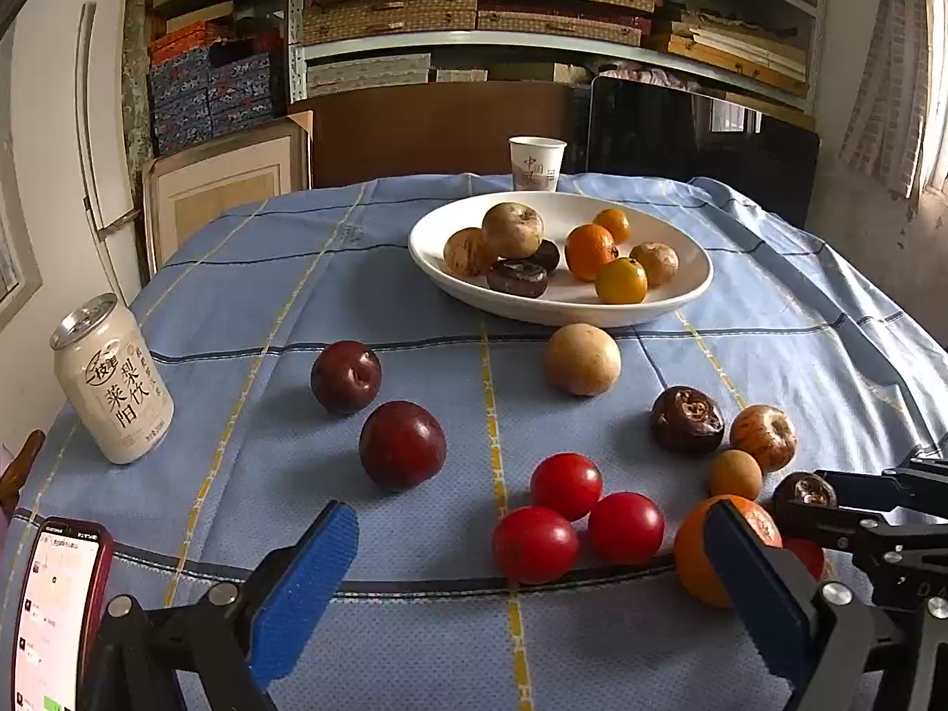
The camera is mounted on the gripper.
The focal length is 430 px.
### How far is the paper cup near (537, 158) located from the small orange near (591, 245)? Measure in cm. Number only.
23.2

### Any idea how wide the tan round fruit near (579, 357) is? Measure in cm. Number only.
4.3

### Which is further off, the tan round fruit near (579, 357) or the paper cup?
paper cup

